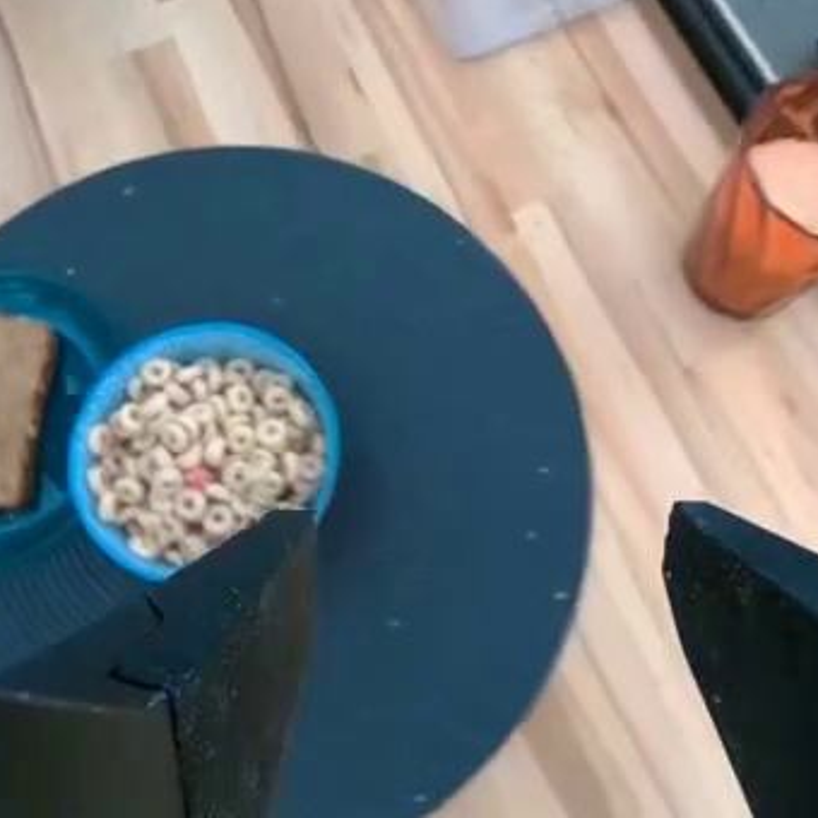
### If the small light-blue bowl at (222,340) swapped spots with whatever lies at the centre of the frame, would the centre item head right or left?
left

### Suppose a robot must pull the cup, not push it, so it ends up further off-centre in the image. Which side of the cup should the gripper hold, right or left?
right

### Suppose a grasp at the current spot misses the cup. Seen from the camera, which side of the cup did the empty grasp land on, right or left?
left

